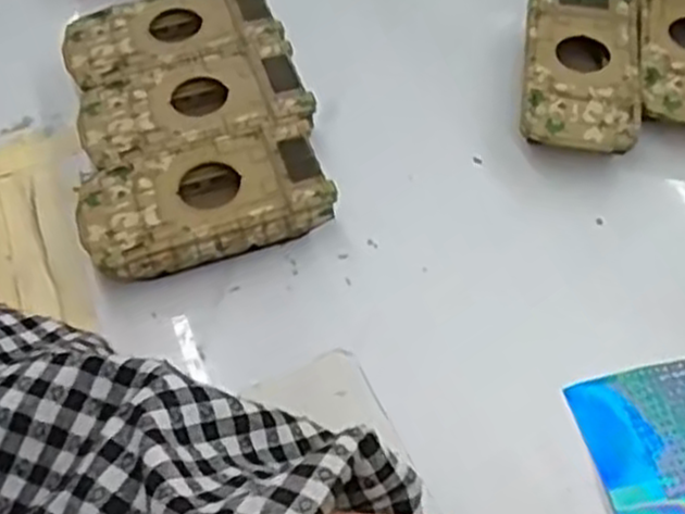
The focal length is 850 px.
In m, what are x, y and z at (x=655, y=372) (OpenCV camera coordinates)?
(0.115, 0.042, 0.312)

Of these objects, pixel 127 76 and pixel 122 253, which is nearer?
pixel 122 253

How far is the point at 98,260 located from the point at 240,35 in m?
0.127

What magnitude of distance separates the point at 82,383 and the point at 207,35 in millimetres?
214

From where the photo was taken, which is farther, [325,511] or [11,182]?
[11,182]

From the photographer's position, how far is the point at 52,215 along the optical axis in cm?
35.7

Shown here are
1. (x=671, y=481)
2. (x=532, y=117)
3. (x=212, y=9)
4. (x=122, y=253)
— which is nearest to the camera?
(x=671, y=481)

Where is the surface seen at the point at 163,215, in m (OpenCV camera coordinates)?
(-0.070, -0.016, 0.333)

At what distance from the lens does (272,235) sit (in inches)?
13.20

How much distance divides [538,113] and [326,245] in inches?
4.20

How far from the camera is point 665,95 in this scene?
14.31 inches

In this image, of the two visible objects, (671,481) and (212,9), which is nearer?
(671,481)

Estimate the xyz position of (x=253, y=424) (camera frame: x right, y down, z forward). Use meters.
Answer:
(-0.023, 0.044, 0.227)

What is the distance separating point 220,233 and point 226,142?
47 millimetres

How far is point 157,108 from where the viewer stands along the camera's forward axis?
1.201 feet

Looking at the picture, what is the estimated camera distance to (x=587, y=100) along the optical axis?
360 millimetres

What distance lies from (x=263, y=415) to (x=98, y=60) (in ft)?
0.733

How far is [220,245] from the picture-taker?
0.331m

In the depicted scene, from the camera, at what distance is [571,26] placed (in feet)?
1.271

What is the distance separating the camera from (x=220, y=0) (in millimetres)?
404

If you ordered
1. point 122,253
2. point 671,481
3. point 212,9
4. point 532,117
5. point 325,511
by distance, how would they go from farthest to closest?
1. point 212,9
2. point 532,117
3. point 122,253
4. point 671,481
5. point 325,511

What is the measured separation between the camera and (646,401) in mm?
305
